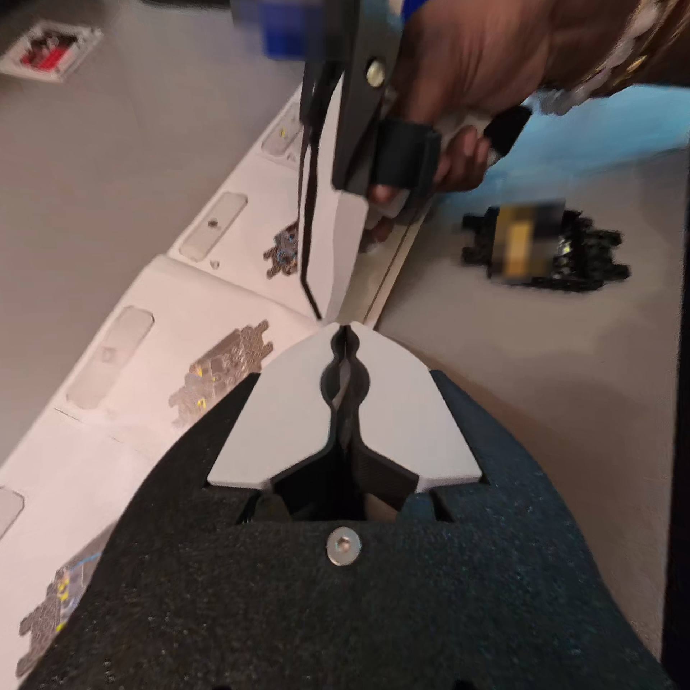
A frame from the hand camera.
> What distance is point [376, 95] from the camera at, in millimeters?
approx. 98 mm
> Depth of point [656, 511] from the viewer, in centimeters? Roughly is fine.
approx. 14 cm
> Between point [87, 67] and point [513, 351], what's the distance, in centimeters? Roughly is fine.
approx. 37 cm
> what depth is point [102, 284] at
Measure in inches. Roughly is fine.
approx. 6 in
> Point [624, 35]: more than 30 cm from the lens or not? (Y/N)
N
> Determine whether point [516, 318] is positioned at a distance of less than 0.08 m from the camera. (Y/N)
N
